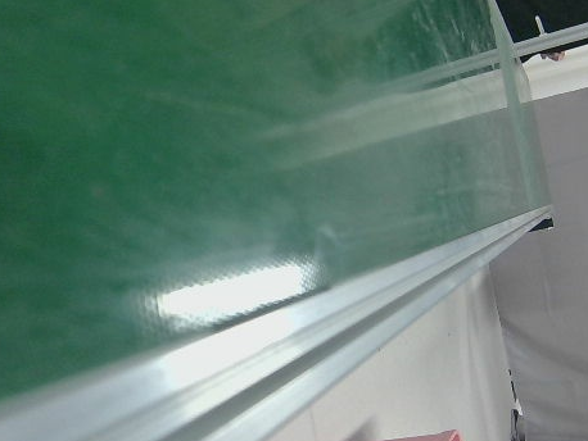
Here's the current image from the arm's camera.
Input: Straight-line distance, the surface at (132,382) to the surface at (159,33)?
Output: Approximately 5.0 centimetres.
Input: Could you tell me how far apart the surface at (244,216) and the surface at (361,326) really are?
Output: approx 5.0 centimetres
Input: I need to know which is nearer the camera, the surface at (71,103) or the surface at (361,326).
Output: The surface at (71,103).
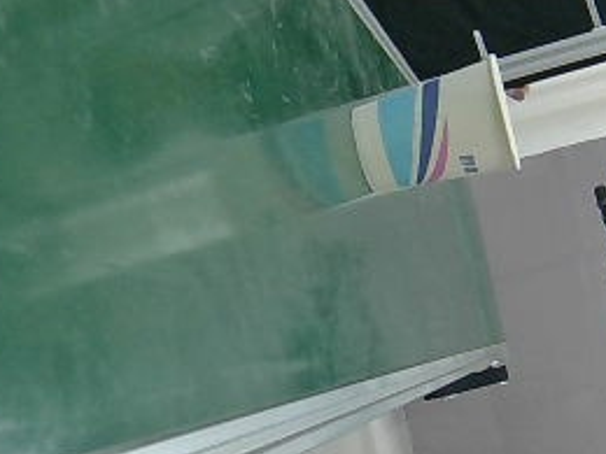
Input: Straight-line distance, the surface at (516,224) to the surface at (311,89)?
Output: Approximately 116.7 centimetres.
Input: Could you tell me how far apart the surface at (161,227) and the surface at (75,261) really are?
Output: approx 5.9 centimetres
Input: I need to know which is nearer the camera, the surface at (516,224) or the surface at (80,436).
Output: The surface at (80,436).
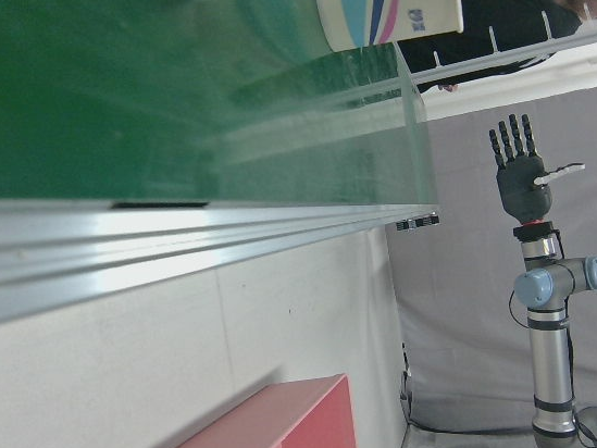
Input: Straight-line distance, the surface at (270,355) to the surface at (374,271)?
Output: Approximately 76.2 centimetres.
Input: Could you tell me how far apart the surface at (280,358) and the surface at (542,257) really are?
Output: approx 77.7 centimetres
Input: I need to know which is nearer the camera, the surface at (485,232) or the surface at (542,257).
Output: The surface at (542,257).
